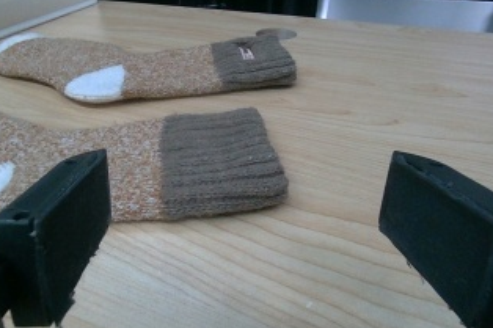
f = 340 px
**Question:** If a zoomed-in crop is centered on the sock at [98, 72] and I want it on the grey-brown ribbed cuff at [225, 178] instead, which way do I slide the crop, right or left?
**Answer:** right

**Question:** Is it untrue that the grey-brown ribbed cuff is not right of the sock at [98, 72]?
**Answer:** yes

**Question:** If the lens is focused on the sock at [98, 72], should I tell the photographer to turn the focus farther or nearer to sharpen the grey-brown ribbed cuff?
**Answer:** nearer

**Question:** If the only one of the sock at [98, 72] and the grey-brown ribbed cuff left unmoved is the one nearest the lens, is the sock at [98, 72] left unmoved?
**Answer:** no

